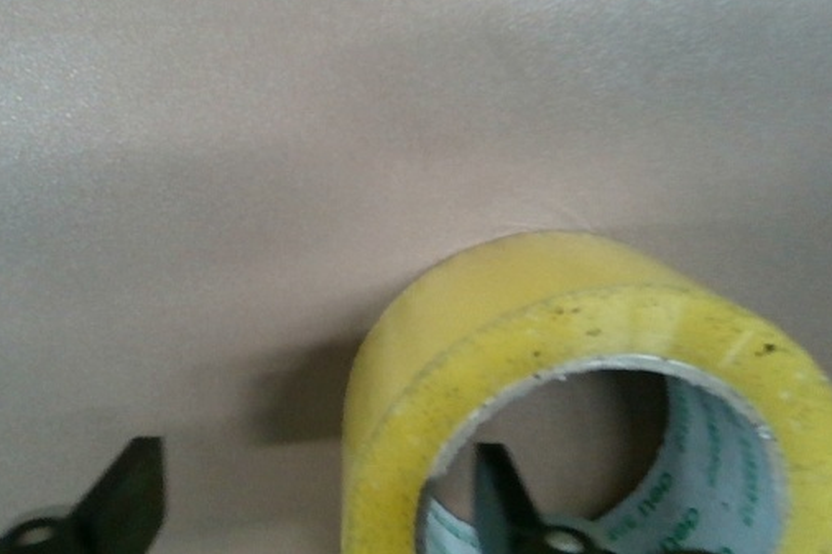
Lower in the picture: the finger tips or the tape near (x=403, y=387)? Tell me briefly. The finger tips are lower in the picture.
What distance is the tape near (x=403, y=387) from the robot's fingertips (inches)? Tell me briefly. Roughly 2.4 inches.
